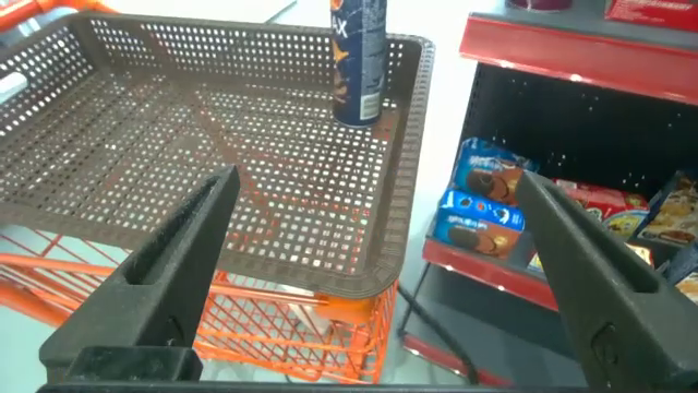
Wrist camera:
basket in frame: true
